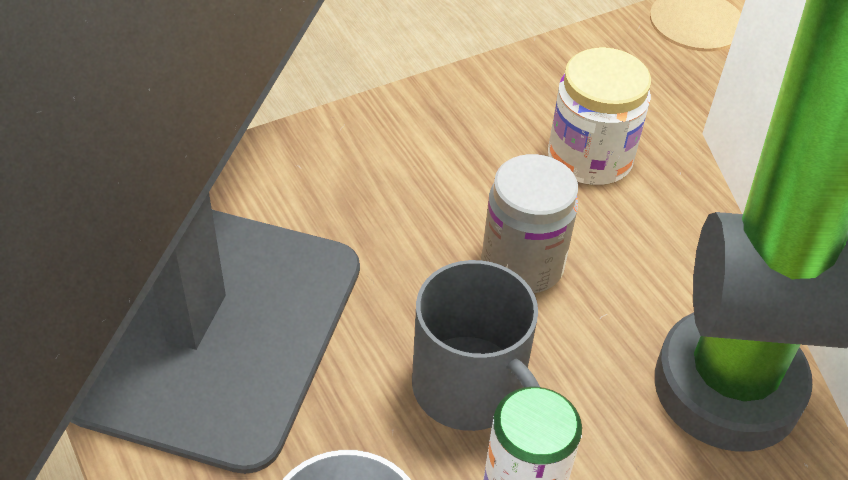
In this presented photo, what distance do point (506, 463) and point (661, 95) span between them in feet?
1.70

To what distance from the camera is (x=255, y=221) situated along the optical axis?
0.89 meters

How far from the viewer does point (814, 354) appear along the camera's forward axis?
0.83 m

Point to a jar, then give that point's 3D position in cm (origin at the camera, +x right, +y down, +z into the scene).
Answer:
(531, 219), at (8.0, -1.5, 79.4)

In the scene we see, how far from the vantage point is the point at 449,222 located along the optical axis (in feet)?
2.99

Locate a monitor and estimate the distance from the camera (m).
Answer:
(132, 197), 0.609 m

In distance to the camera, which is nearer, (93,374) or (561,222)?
(93,374)

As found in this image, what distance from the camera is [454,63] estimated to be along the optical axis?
1.05 metres

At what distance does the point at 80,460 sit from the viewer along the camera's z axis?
75.0 centimetres

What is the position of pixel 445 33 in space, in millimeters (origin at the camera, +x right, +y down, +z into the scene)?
(44, -419, 2161)

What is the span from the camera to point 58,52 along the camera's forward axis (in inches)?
19.49

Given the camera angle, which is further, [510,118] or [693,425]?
[510,118]

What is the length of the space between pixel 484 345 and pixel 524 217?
10.7cm

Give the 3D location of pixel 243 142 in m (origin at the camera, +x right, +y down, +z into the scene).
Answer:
(-0.164, -0.088, 0.966)

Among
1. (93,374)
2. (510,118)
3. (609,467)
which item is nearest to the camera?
(93,374)

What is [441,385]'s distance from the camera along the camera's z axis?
745 millimetres

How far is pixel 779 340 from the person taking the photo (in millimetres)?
695

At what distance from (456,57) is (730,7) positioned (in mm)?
1030

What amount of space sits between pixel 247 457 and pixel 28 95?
1.141 feet
